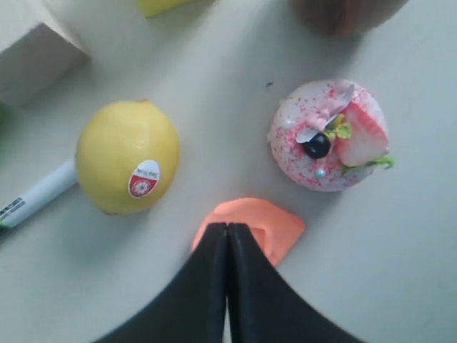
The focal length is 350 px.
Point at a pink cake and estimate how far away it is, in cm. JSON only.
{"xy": [329, 141], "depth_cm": 20.0}
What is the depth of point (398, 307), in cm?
24.5
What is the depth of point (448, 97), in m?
0.243
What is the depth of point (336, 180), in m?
0.208
